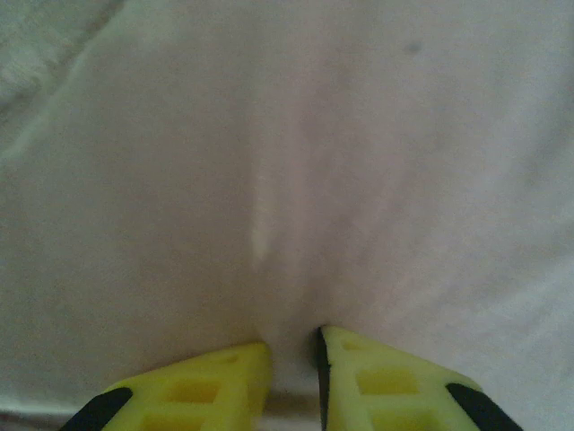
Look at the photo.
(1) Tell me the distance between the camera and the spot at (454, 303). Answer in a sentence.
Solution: The camera is separated from the spot at (454, 303) by 9.8 cm.
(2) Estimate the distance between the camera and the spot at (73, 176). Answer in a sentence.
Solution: The z-distance from the camera to the spot at (73, 176) is 7.3 cm.
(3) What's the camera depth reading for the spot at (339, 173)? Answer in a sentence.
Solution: In camera coordinates, the spot at (339, 173) has a depth of 8.2 cm.
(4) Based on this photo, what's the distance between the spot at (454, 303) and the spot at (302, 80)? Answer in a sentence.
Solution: The spot at (454, 303) and the spot at (302, 80) sit about 7.3 cm from each other.
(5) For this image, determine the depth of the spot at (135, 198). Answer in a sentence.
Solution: The camera sees the spot at (135, 198) at a depth of 7.6 cm.
